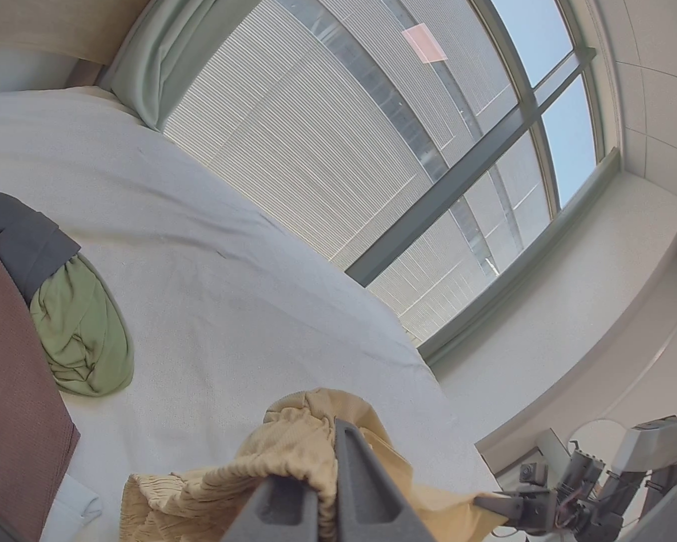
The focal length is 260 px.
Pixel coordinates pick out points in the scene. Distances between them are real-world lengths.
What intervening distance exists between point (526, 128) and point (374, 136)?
3.342 feet

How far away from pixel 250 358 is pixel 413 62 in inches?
56.94

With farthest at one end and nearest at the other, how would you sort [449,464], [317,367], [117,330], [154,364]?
1. [449,464]
2. [317,367]
3. [154,364]
4. [117,330]

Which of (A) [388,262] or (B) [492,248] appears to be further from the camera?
(B) [492,248]

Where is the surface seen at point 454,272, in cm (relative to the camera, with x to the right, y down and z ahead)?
(84.6, 0.3, 180.9)

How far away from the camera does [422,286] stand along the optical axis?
70.07 inches

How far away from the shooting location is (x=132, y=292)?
27.5 cm

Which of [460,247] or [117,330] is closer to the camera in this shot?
[117,330]

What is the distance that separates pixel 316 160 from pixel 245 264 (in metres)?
0.81

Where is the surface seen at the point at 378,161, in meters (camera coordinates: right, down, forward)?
(0.212, -0.576, 1.311)

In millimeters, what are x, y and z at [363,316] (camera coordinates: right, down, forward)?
(106, 185, 1062)

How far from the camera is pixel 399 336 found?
1.32 meters

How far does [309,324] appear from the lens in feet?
2.03

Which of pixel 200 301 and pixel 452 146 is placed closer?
pixel 200 301

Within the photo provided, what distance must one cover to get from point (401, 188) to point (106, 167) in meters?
1.37

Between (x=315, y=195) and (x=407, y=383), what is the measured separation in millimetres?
965

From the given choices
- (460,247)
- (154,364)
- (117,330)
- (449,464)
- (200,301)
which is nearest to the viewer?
(117,330)

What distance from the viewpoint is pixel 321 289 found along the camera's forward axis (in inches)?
35.91

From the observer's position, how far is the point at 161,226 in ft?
1.37

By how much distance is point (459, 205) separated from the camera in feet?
4.97

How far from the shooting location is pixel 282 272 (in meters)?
0.74

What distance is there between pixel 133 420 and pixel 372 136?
4.515ft

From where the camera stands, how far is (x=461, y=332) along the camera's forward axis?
196.4cm
